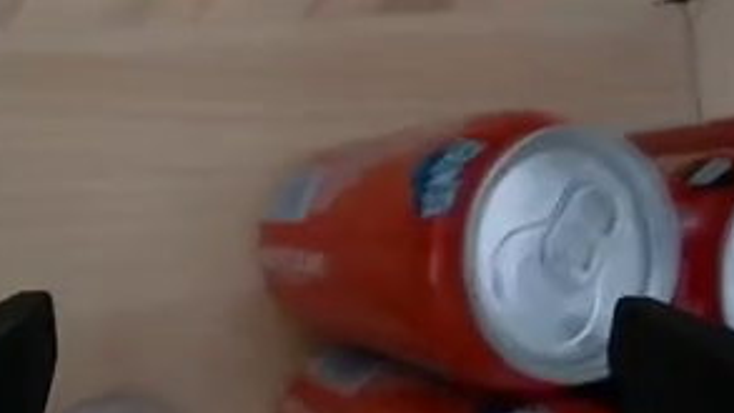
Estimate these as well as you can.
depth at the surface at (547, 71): 12.9 in.
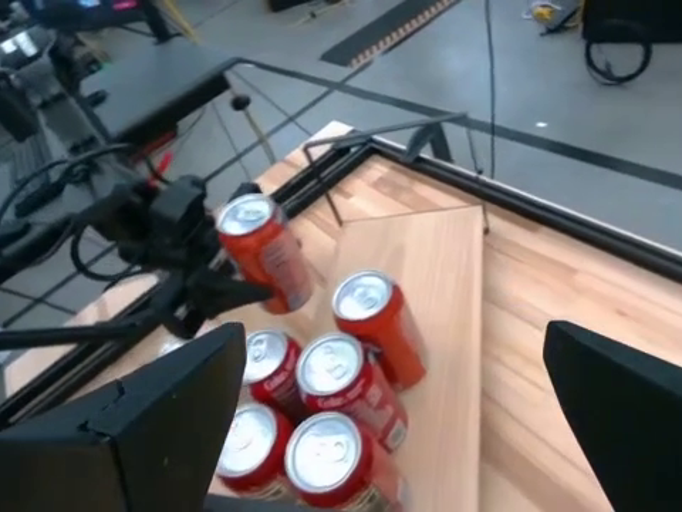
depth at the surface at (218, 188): 104.5 in.
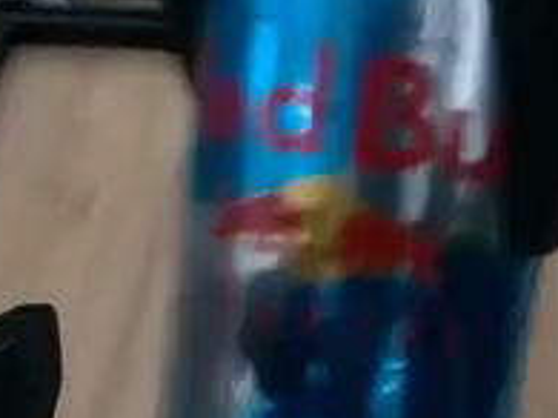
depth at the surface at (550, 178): 4.4 in.
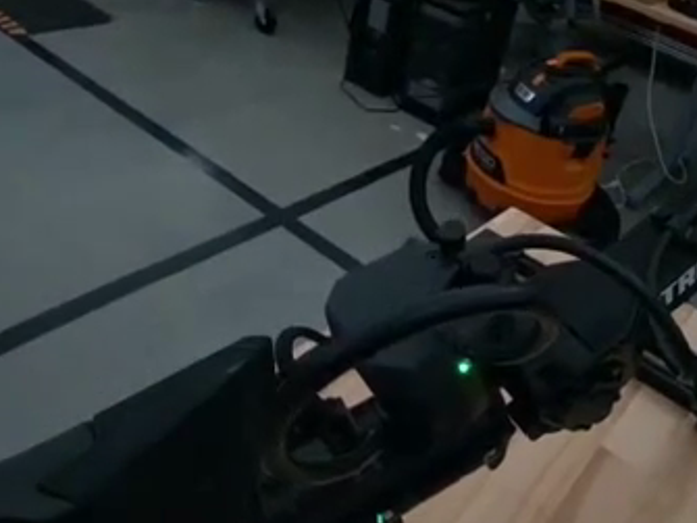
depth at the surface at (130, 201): 89.1 in.
